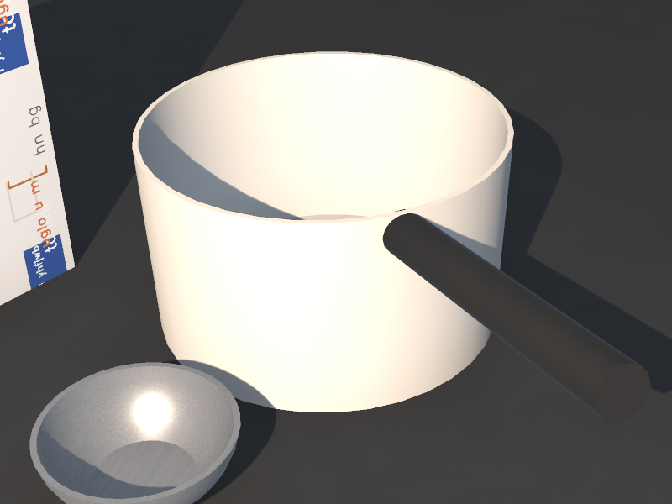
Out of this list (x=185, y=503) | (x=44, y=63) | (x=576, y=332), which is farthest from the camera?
(x=44, y=63)

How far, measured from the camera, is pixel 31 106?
0.617 m

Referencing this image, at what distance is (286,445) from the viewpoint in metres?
0.546

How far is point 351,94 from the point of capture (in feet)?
2.225

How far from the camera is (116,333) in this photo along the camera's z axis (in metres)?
0.626

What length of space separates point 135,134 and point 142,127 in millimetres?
12

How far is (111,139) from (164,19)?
245mm

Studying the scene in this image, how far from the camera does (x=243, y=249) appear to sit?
0.517m

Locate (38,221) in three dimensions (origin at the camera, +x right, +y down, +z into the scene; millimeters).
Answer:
(-175, -18, 649)

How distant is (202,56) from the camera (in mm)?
960

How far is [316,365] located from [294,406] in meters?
0.031

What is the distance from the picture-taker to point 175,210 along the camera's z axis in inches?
20.89

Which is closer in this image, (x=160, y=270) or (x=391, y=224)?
(x=391, y=224)

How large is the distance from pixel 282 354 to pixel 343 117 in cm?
19.6

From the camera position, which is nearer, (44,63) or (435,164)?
(435,164)

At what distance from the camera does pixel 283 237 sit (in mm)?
507

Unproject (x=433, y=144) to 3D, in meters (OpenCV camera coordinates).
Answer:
(0.059, -0.065, 0.669)

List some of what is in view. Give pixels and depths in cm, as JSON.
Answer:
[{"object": "bowl", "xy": [136, 436], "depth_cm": 54.5}]
